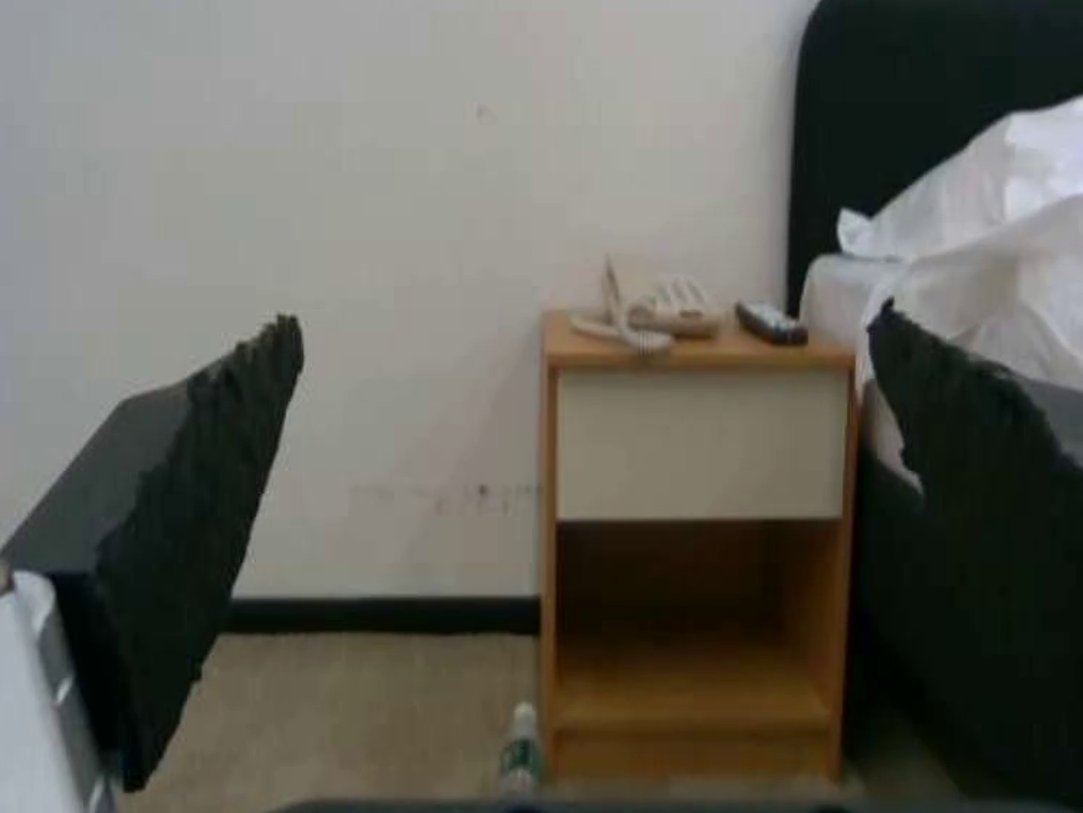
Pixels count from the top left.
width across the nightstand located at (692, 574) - 42.0 centimeters
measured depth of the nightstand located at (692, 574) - 120.5 centimeters
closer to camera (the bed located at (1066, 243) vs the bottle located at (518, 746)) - the bed
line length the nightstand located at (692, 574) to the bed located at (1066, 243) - 72.2 centimeters
